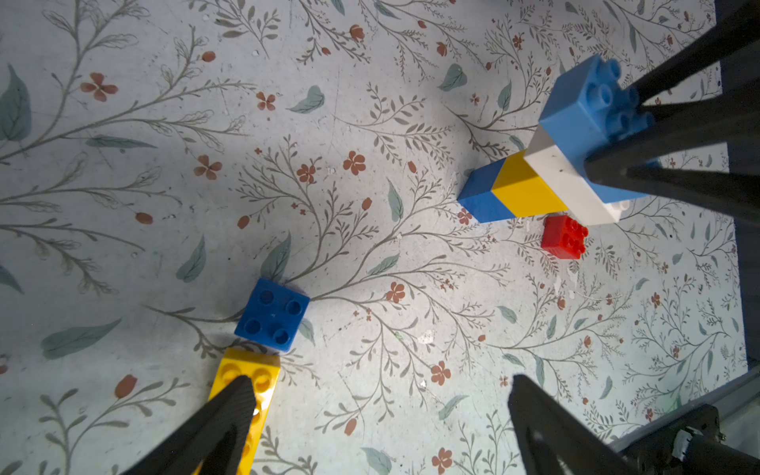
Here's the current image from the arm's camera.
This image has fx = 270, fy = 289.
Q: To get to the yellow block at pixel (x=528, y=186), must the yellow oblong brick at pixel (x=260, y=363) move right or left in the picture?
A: right
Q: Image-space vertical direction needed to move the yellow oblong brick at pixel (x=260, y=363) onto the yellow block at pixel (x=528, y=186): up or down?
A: up
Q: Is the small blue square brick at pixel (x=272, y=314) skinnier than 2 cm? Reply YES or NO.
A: NO
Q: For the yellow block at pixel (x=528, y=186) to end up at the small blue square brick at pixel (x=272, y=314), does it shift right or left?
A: left
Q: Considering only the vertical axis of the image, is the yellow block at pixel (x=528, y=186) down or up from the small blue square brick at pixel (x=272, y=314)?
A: up
